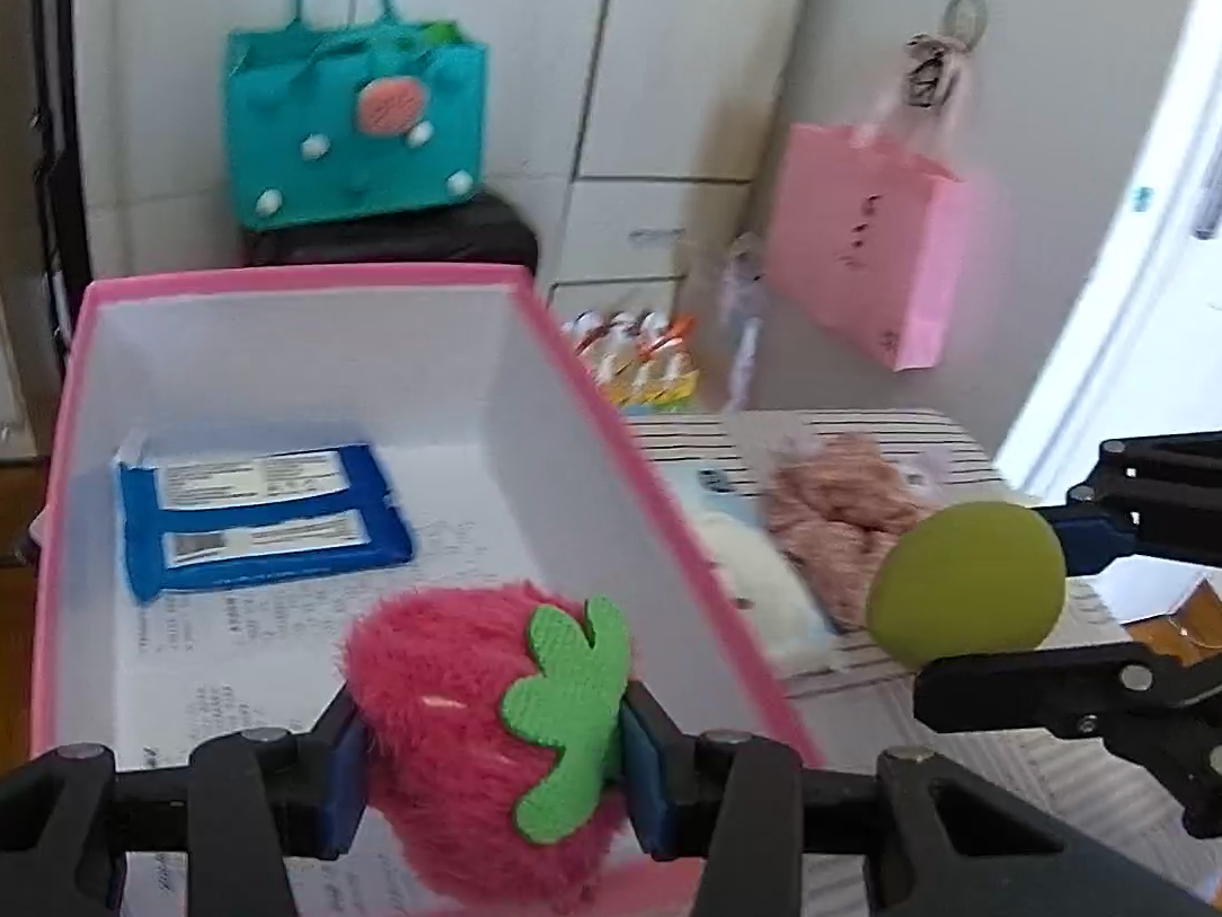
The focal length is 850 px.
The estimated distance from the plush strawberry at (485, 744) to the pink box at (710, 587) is 15.4 centimetres.
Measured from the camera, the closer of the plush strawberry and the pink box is the plush strawberry.
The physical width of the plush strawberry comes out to 3.9 centimetres.
